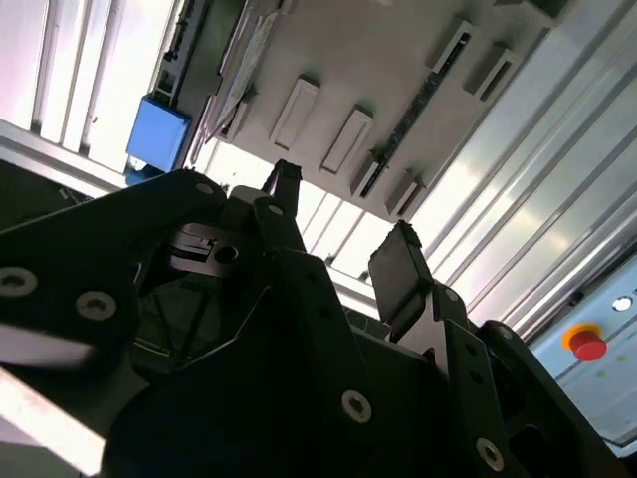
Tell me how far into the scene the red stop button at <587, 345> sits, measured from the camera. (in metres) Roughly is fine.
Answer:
I'd estimate 0.37 m.
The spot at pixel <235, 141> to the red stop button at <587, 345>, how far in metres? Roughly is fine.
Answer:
0.37 m or so.
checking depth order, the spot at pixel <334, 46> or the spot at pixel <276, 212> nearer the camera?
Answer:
Looks like the spot at pixel <276, 212>.
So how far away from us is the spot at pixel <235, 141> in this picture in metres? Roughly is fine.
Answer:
About 0.32 m.
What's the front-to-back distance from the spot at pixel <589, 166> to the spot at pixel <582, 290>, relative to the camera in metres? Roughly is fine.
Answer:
That's about 0.06 m.
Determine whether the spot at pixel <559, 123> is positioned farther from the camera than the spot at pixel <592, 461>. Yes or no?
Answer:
yes
